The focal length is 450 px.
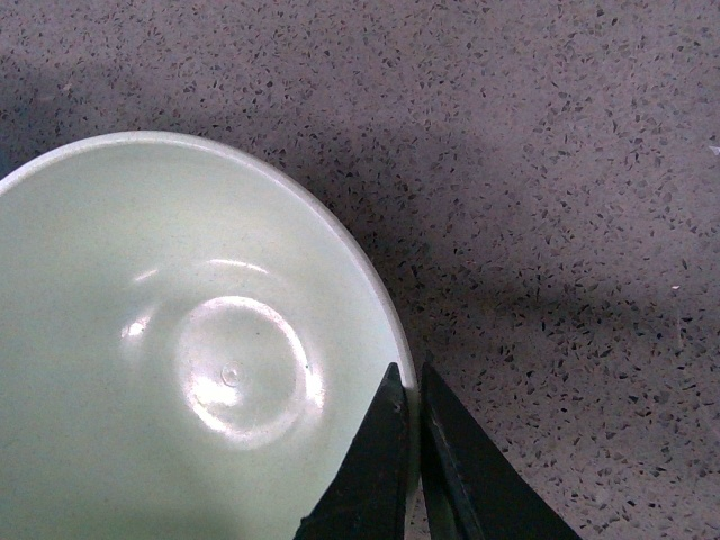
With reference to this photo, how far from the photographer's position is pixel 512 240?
0.155 metres

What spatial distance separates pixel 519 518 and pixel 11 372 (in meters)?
0.142

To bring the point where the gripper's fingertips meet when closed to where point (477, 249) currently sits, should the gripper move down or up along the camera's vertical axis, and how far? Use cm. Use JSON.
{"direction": "up", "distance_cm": 3.2}

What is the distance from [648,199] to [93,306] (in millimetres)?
185

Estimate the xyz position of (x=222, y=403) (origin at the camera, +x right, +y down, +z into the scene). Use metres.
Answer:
(-0.046, 0.043, 0.150)

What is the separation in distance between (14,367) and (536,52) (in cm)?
20.2

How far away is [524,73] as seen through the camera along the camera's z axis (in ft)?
0.536

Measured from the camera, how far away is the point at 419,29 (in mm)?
173

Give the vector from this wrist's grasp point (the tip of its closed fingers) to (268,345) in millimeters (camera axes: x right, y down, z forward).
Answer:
(-39, 1, 49)

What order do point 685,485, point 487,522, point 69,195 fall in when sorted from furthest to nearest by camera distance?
point 685,485 → point 69,195 → point 487,522

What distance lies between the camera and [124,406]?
0.146 meters

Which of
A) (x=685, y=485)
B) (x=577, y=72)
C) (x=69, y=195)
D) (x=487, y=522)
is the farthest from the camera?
(x=577, y=72)

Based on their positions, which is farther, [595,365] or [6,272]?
[595,365]

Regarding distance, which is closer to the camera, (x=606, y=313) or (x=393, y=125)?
(x=606, y=313)

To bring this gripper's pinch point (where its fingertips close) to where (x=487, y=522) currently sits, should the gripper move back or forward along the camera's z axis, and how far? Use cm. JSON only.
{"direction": "back", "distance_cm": 4.1}

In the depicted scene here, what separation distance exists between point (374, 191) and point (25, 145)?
158 millimetres

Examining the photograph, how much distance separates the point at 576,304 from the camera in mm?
148

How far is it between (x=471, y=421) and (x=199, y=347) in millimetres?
103

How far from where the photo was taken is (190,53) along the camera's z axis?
18.9 cm

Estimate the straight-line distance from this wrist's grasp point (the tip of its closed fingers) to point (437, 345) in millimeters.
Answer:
57

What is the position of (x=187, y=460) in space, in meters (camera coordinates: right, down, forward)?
(-0.057, 0.061, 0.146)

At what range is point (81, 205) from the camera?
0.383ft

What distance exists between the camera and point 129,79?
0.192 meters

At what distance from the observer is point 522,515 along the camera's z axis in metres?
0.060

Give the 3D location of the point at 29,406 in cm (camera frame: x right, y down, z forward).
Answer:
(-9.9, 3.9, 13.3)

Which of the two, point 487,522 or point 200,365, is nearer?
point 487,522

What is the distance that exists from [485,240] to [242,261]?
0.083 m
